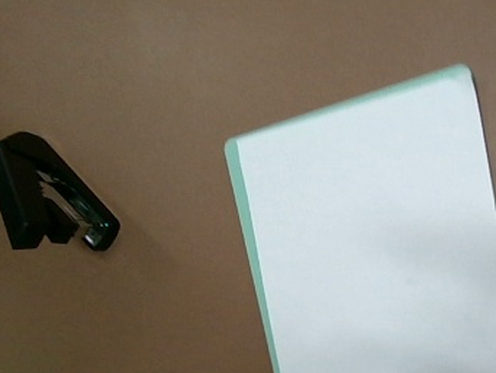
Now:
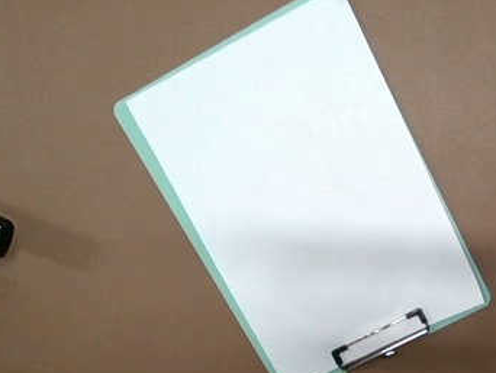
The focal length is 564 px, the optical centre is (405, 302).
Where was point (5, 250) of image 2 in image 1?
[107, 245]
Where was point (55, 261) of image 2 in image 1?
[141, 269]
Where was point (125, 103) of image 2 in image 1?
[235, 142]
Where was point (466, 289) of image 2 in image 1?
out of view
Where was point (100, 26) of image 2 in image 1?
[235, 64]
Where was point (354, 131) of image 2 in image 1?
[444, 229]
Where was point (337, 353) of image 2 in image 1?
out of view
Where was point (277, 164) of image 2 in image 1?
[356, 241]
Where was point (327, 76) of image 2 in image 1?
[431, 164]
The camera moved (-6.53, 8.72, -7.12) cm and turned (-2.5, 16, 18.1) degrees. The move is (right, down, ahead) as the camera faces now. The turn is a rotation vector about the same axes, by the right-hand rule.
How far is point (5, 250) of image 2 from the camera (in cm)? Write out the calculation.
Match in image 1: (107, 245)
Lens distortion: too large to triangulate
Depth ≈ 51.4 cm
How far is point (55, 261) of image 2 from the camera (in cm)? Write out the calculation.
Match in image 1: (141, 269)
Lens distortion: small
Corrected for the turn = (141, 269) rotated by (2.5, -16, -18.1) degrees = (-85, 364)
Disparity in x = -85 - 55 = -140 px
Pixels from centre = -85 - 405 = -490 px
Depth = (focal length × move right - pixels from centre × move ahead) / disparity = (564 × (-6.53) - (-490) × (-7.12)) / (-140) = (-3682.92 - 3488.8) / (-140) = -7171.72 / (-140) = 51.2 cm
